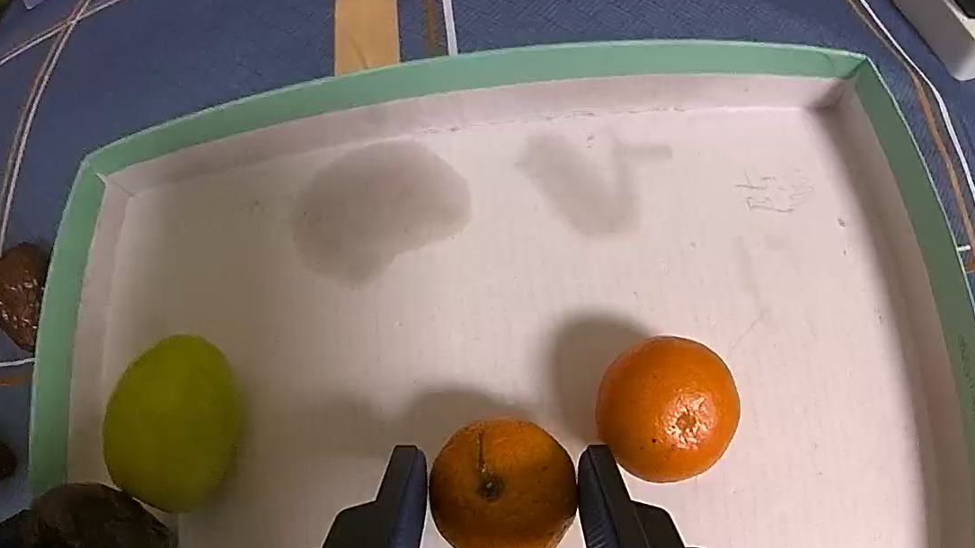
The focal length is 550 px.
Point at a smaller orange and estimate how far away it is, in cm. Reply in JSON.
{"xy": [667, 410], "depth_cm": 11.7}
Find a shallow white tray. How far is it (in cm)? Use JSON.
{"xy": [407, 251], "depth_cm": 16.3}
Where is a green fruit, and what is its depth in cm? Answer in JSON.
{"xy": [172, 414], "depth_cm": 11.8}
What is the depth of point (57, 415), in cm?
13.4
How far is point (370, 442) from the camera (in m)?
0.147
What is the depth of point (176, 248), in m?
0.170
